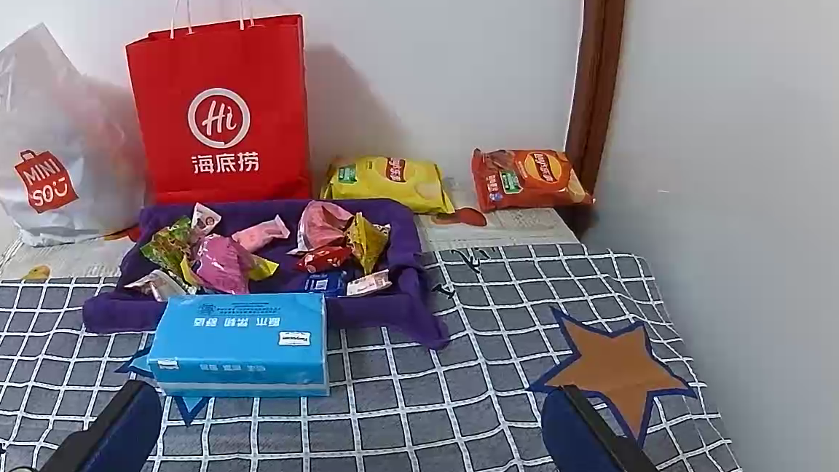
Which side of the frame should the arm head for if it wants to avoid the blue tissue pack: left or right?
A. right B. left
A

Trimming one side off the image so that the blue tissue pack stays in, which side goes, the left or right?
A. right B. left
A

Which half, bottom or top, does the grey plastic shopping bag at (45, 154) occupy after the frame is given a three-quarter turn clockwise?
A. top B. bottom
B

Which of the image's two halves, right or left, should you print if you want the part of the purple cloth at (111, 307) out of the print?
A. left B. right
B

